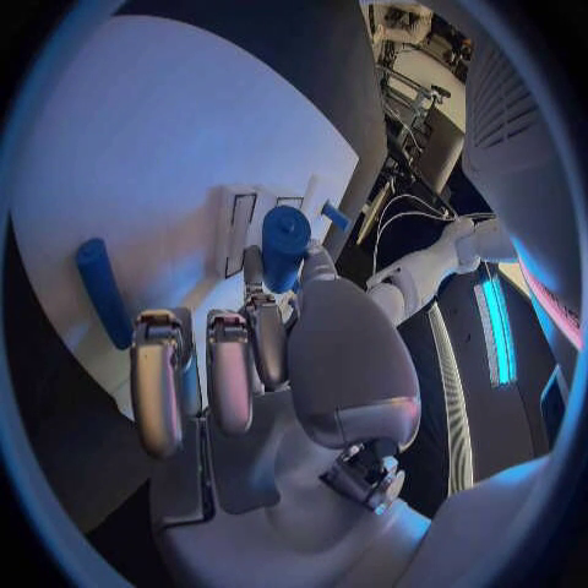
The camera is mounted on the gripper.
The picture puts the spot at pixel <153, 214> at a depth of 63 mm.
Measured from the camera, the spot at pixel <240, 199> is 93 mm away.
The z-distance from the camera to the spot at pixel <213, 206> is 93 mm.
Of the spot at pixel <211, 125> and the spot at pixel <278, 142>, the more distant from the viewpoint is the spot at pixel <278, 142>.
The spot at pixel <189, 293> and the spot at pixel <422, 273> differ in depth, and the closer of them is the spot at pixel <189, 293>.
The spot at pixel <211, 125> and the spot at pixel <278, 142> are 58 mm apart.
